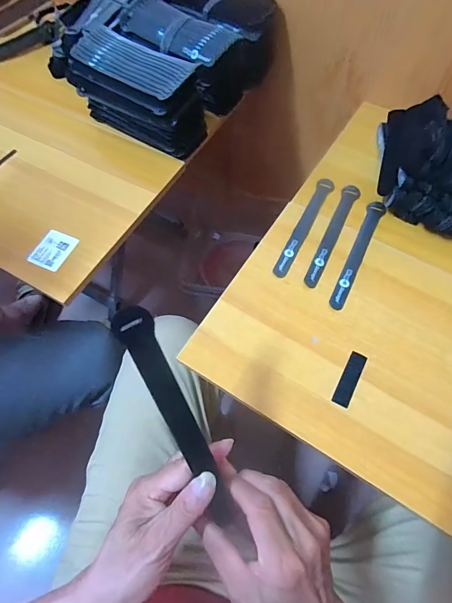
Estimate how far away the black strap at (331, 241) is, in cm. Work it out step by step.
Edge pixels: (354, 186), (306, 286)
True span: about 16.2 cm
Span in pixels = sqrt((354 - 306)^2 + (286 - 186)^2) = 111 px
Focal length: about 340 px
Distance = focal length * true span / span in pixels = 340 * 16.2 / 111 = 49.6 cm
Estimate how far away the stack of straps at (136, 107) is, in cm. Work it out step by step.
Edge pixels: (53, 46), (207, 133)
True span: about 28.8 cm
Span in pixels = sqrt((207 - 53)^2 + (133 - 46)^2) = 177 px
Distance = focal length * true span / span in pixels = 340 * 28.8 / 177 = 55.3 cm
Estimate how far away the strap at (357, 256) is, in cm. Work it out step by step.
Edge pixels: (379, 202), (332, 308)
True span: about 16.7 cm
Span in pixels = sqrt((379 - 332)^2 + (308 - 202)^2) = 116 px
Distance = focal length * true span / span in pixels = 340 * 16.7 / 116 = 48.9 cm
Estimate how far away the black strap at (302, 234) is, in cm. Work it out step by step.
Edge pixels: (328, 179), (278, 277)
True span: about 16.4 cm
Span in pixels = sqrt((328 - 278)^2 + (277 - 179)^2) = 110 px
Distance = focal length * true span / span in pixels = 340 * 16.4 / 110 = 50.7 cm
